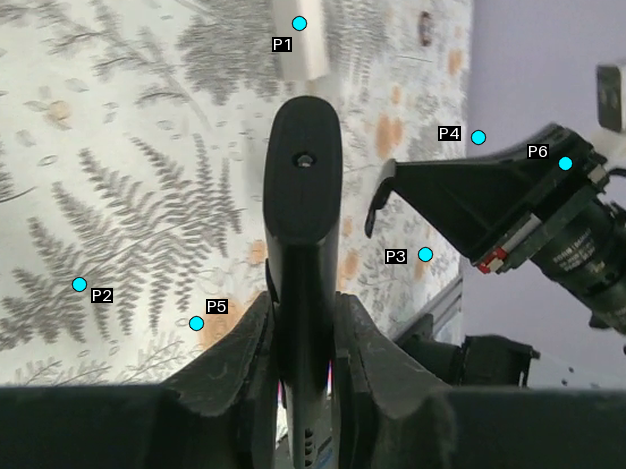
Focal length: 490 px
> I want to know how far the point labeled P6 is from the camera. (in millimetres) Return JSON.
{"result_mm": 291}
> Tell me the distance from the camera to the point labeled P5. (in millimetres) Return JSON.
{"result_mm": 287}
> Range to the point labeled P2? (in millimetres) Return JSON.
{"result_mm": 218}
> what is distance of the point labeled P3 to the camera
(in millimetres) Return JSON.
{"result_mm": 685}
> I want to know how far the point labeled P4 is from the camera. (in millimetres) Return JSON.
{"result_mm": 840}
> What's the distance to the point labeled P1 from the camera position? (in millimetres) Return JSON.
{"result_mm": 315}
